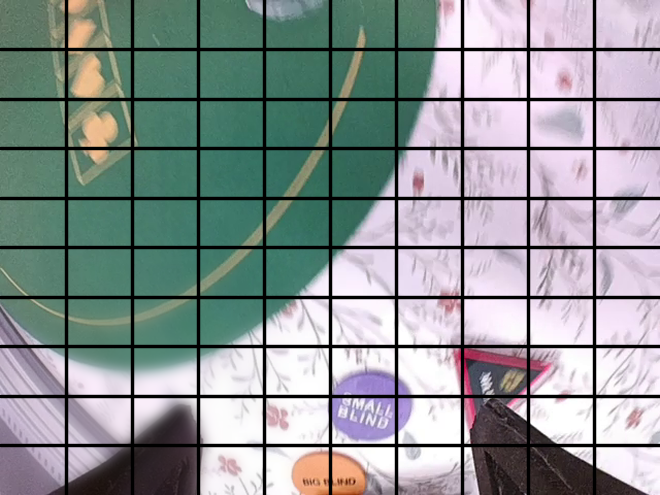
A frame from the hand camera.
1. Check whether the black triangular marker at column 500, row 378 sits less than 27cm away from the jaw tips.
Yes.
